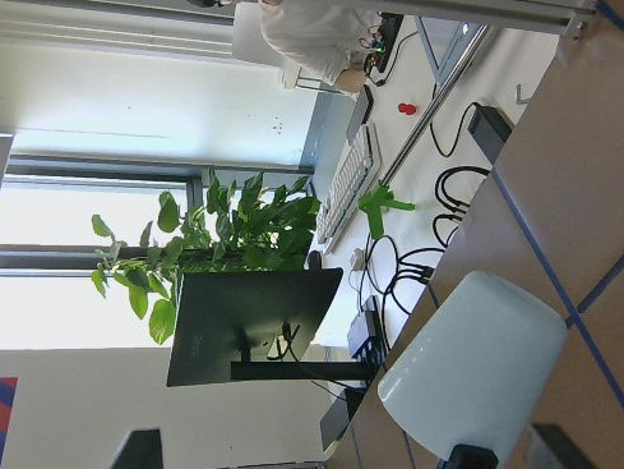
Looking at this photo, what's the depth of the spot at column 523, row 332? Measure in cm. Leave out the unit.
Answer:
29
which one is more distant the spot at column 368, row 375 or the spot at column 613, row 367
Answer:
spot at column 368, row 375
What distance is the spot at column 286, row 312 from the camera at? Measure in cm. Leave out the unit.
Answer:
125
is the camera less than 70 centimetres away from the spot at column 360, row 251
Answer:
no
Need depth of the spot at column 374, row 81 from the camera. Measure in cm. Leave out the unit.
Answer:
141
